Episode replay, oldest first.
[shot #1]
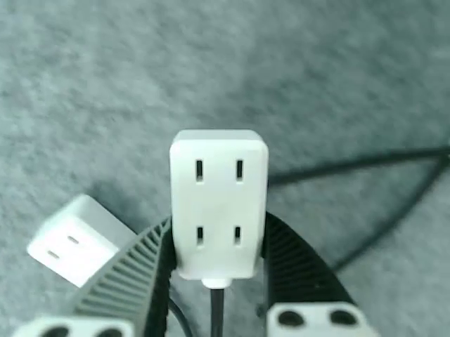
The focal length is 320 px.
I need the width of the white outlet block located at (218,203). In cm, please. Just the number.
3.1

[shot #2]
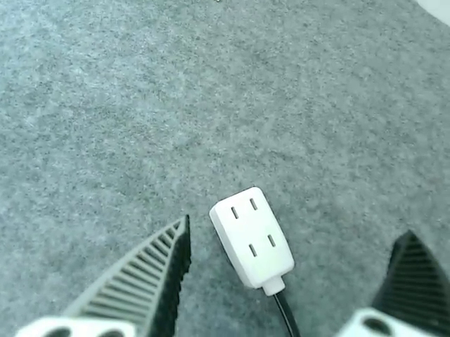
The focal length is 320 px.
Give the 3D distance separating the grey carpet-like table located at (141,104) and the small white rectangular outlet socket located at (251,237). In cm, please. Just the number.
8.6

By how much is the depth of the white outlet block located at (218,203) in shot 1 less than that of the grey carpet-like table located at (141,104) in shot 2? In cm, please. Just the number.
5.9

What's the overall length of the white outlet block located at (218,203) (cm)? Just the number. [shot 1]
5.8

